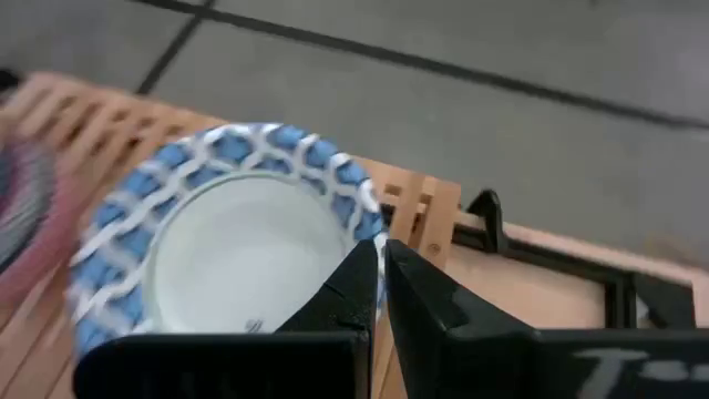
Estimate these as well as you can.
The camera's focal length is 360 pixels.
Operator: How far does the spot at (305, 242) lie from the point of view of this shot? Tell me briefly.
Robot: About 0.8 ft.
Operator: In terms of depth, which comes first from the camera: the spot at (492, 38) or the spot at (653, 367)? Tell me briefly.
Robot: Looks like the spot at (653, 367).
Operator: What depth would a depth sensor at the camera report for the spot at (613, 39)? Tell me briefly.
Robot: Close to 5.0 ft.
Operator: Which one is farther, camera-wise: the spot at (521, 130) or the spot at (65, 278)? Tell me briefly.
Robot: The spot at (521, 130) is further away.
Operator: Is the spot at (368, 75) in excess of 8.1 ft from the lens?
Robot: no
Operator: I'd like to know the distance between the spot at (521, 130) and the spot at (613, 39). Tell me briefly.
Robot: Somewhere around 2.2 ft.
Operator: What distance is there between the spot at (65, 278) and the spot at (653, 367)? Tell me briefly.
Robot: ~1.0 ft
